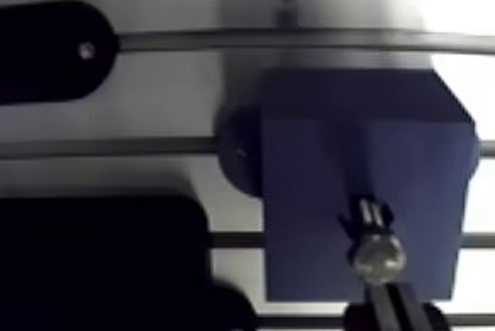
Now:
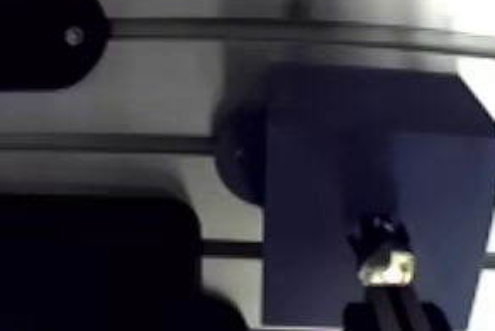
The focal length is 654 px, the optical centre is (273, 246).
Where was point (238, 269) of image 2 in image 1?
[243, 258]
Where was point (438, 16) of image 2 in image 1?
[412, 18]
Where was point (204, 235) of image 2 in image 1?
[211, 228]
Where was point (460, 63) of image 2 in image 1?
[435, 59]
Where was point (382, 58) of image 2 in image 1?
[364, 59]
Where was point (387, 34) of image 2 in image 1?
[367, 37]
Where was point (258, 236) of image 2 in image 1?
[259, 227]
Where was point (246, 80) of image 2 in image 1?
[243, 84]
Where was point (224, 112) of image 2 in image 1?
[225, 115]
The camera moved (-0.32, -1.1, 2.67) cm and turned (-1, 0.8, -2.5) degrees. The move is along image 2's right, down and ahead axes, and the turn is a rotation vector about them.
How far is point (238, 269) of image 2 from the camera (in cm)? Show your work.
In image 1: (243, 258)
Lens distortion: small
With the camera's turn undone = (243, 258) rotated by (1, -0.8, 2.5) degrees = (234, 245)
Disparity in y = 245 - 269 = -24 px
Pixels from centre = 245 - 246 = -1 px
Depth = (focal length * move down - pixels from centre * move ahead) / disparity = (654 * (-1.1) - (-1) * 2.67) / (-24) = (-719.4 - (-2.67)) / (-24) = -716.73 / (-24) = 29.9 cm
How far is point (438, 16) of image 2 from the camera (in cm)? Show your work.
In image 1: (412, 18)
Lens distortion: too large to triangulate
Depth ≈ 23.5 cm
